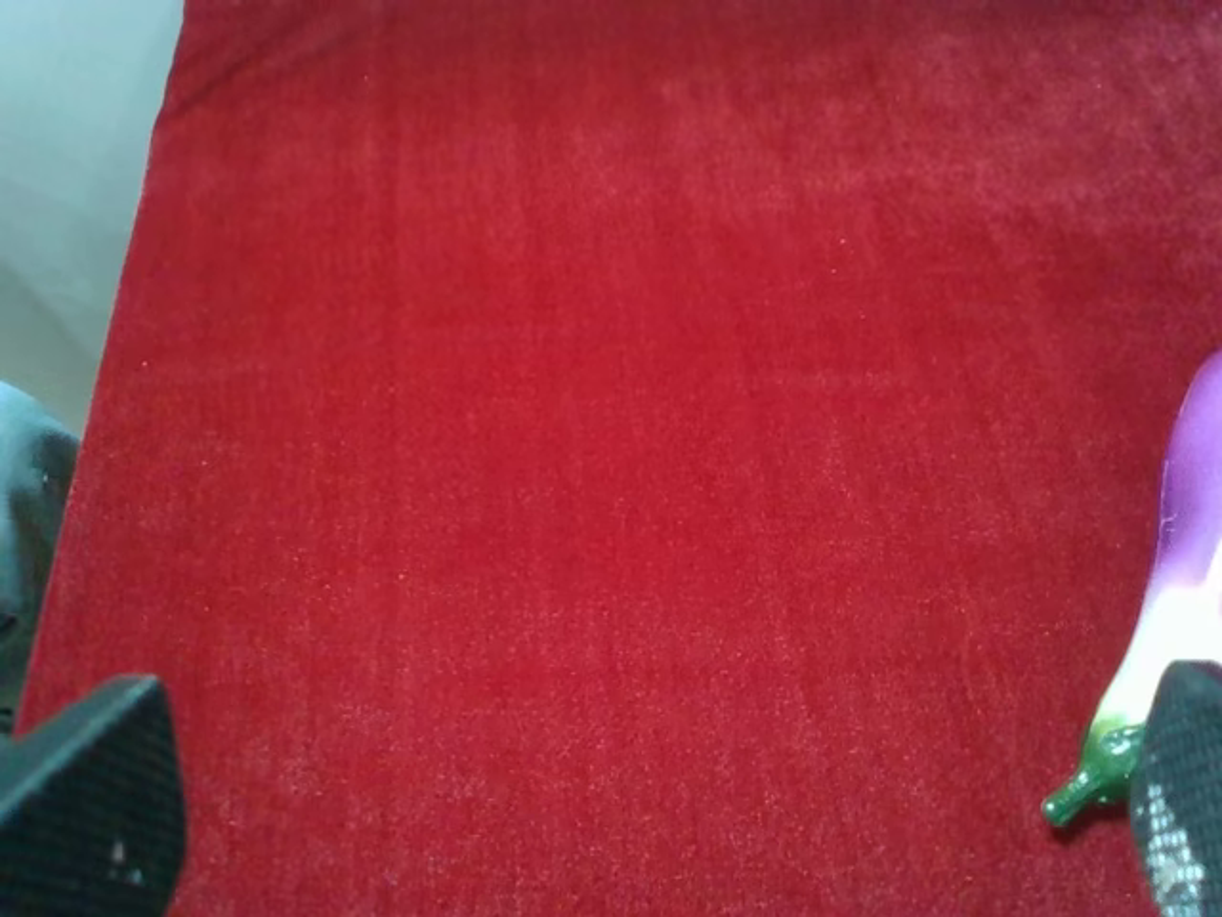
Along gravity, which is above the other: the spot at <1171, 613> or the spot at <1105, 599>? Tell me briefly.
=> Of the spot at <1171, 613> and the spot at <1105, 599>, the spot at <1171, 613> is higher.
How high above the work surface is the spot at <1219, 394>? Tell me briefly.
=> The spot at <1219, 394> is 36 mm above the work surface.
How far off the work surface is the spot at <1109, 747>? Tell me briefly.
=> The spot at <1109, 747> is 19 mm above the work surface.
